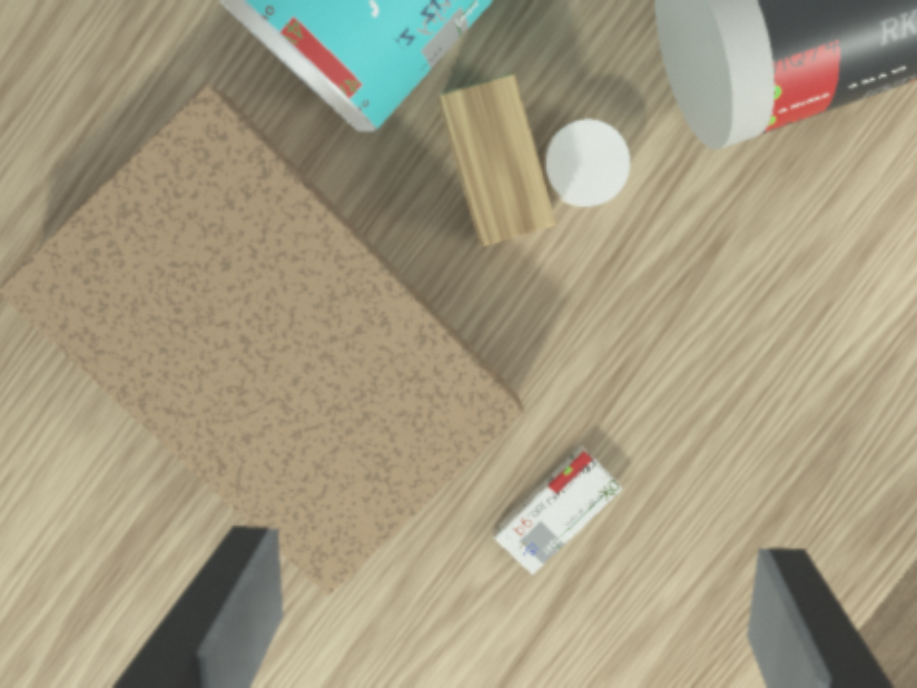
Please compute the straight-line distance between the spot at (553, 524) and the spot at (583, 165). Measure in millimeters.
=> 149 mm
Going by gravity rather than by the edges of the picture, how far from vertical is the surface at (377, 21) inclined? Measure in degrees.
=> 59 degrees
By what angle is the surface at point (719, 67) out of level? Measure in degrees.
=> 89 degrees
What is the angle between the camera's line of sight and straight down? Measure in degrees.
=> 9 degrees
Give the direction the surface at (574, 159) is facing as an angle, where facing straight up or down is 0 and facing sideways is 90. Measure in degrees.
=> 0 degrees
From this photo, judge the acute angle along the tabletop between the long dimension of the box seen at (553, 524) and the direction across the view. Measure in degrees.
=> 44 degrees
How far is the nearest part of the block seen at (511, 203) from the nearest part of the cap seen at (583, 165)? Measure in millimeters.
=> 4 mm
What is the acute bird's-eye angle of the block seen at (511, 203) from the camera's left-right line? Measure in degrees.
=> 73 degrees
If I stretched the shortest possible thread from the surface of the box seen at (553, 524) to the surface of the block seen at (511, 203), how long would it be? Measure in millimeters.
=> 94 mm
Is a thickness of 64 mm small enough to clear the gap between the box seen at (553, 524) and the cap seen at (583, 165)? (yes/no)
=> Yes
